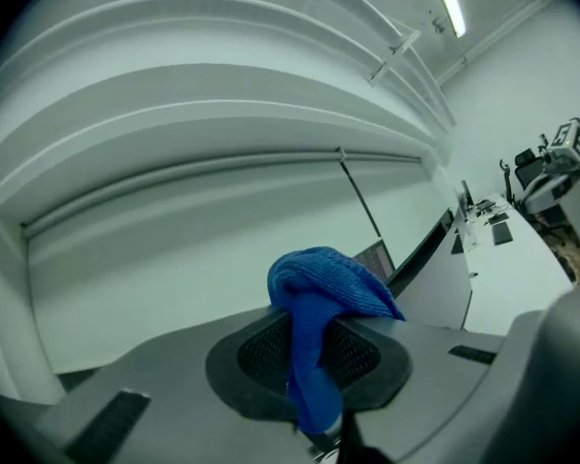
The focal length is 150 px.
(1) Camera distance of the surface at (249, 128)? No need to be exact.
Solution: 53 cm.
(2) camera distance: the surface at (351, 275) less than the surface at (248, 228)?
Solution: Yes.
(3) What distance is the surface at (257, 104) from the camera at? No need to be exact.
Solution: 51 cm.
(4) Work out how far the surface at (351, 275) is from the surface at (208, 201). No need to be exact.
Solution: 61 cm.
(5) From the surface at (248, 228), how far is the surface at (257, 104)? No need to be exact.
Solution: 50 cm.
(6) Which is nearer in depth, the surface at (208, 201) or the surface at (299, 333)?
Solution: The surface at (299, 333).
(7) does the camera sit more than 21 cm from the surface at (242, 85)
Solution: Yes.
